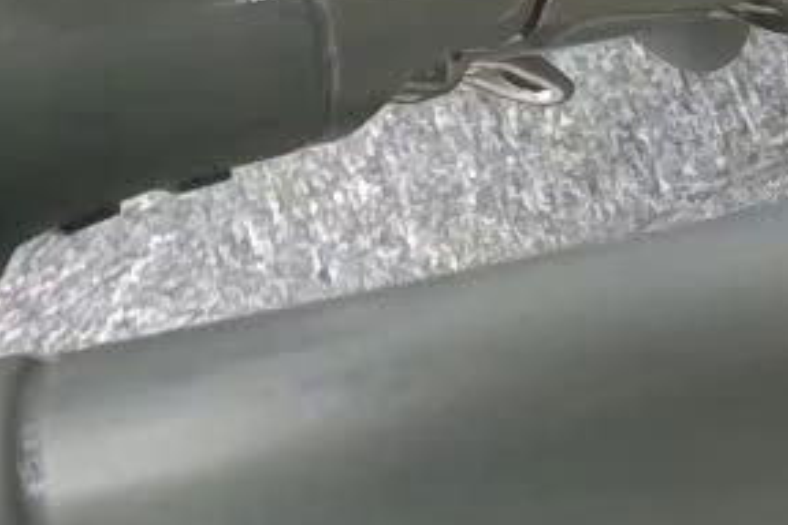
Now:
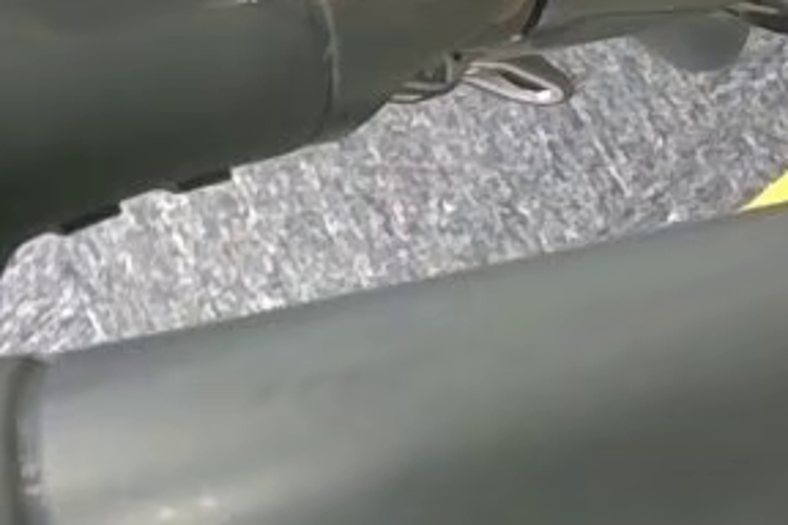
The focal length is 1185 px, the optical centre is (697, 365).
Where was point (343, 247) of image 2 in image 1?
[453, 143]
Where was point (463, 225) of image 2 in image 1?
[581, 141]
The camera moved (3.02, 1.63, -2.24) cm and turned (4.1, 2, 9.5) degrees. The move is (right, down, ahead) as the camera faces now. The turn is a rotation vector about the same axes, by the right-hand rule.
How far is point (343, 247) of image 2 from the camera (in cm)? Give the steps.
In image 1: (453, 143)
Lens distortion: small
With the camera's turn undone = (453, 143) rotated by (-4.1, -2, -9.5) degrees = (386, 274)
Disparity in x = 386 - 343 = 43 px
Pixels from centre = 386 - 697 = -311 px
Depth = (focal length * move right - pixels from centre * move ahead) / disparity = (1185 * 3.02 - (-311) * (-2.24)) / 43 = (3578.7 - 696.64) / 43 = 2882.06 / 43 = 67.0 cm
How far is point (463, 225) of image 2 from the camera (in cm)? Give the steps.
In image 1: (581, 141)
Lens distortion: small
With the camera's turn undone = (581, 141) rotated by (-4.1, -2, -9.5) degrees = (512, 252)
Disparity in x = 512 - 463 = 49 px
Pixels from centre = 512 - 697 = -185 px
Depth = (focal length * move right - pixels from centre * move ahead) / disparity = (1185 * 3.02 - (-185) * (-2.24)) / 49 = (3578.7 - 414.4) / 49 = 3164.3 / 49 = 64.6 cm
